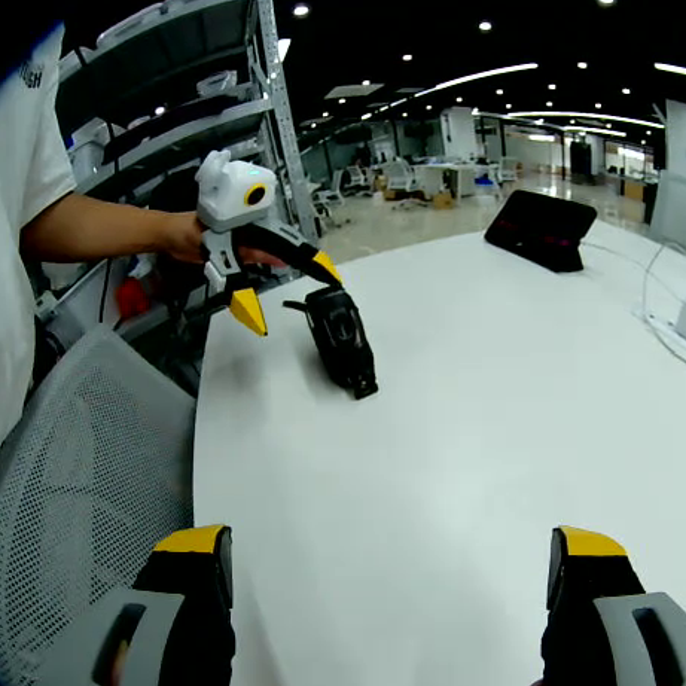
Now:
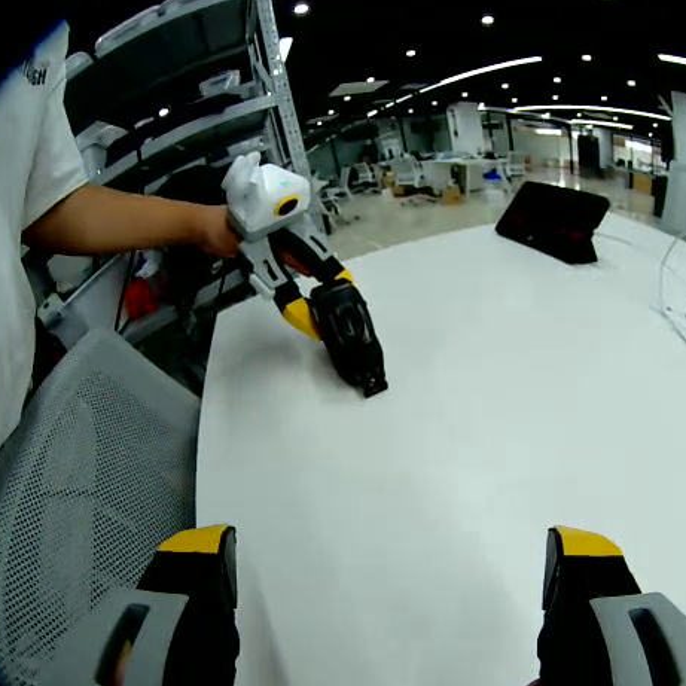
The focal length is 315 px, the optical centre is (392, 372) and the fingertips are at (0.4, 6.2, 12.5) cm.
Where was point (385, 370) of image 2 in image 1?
[376, 373]
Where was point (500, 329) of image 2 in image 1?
[487, 334]
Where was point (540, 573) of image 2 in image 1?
[544, 573]
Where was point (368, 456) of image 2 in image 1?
[359, 455]
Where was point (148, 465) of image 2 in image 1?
[145, 462]
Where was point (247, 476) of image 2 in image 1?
[244, 474]
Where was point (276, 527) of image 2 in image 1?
[266, 527]
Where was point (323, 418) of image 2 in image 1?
[315, 420]
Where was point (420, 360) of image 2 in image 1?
[411, 363]
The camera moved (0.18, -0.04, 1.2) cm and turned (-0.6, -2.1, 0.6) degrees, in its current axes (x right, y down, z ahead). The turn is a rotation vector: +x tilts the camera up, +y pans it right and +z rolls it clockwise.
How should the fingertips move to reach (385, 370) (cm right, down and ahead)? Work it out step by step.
In image 1: (376, 373)
Lens distortion: small
With the camera's turn undone = (376, 373) rotated by (0.6, 2.1, -0.6) degrees = (388, 370)
Parallax in x = 388 - 385 = 3 px, too small to triangulate
Estimated depth: about 29.9 cm
Right of the camera = (x - centre x) * depth / focal length = (385 - 392) * 29.9 / 315 = -0.7 cm
Down from the camera = (y - centre y) * depth / focal length = (370 - 372) * 29.9 / 315 = -0.2 cm
From the fingertips = (right, down, depth) - fingertips = (-0.7, -0.2, 29.9) - (0.4, 6.2, 12.5) = (-1.1, -6.4, 17.4) cm
Is that point where the fingertips would close? no
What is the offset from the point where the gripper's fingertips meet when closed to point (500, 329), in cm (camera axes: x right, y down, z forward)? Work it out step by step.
In image 1: (487, 334)
Lens distortion: small
With the camera's turn undone = (487, 334) rotated by (0.6, 2.1, -0.6) degrees = (499, 329)
Parallax in x = 499 - 500 = -1 px, too small to triangulate
Estimated depth: about 31.7 cm
Right of the camera: about 11.4 cm
Down from the camera: about -4.6 cm
From the fingertips = (right, down, depth) - fingertips = (11.4, -4.6, 31.7) - (0.4, 6.2, 12.5) = (11.0, -10.8, 19.2) cm
Is that point where the fingertips would close? no
